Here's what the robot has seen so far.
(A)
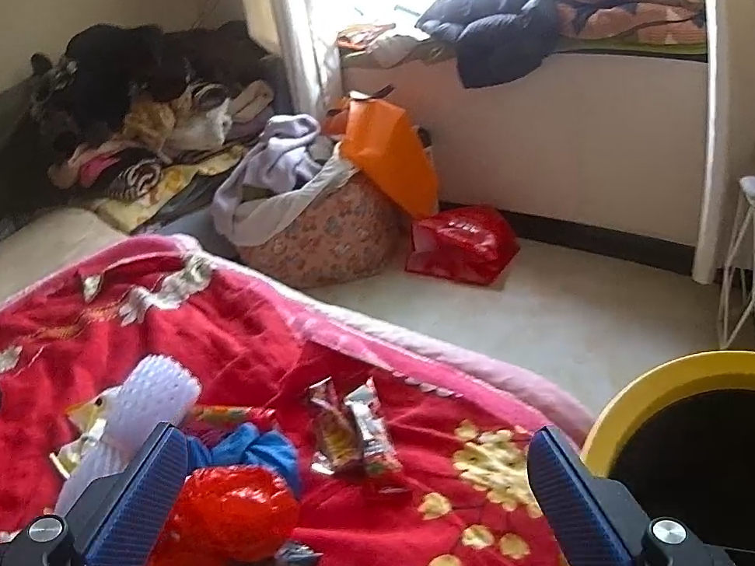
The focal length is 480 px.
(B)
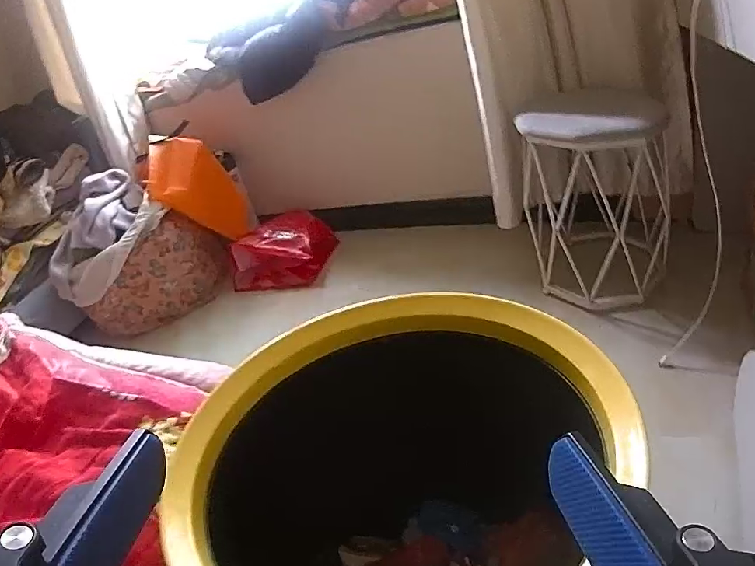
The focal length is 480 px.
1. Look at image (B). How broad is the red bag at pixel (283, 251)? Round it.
0.4 metres
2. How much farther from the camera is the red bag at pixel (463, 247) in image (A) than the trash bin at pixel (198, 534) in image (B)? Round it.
1.2 metres
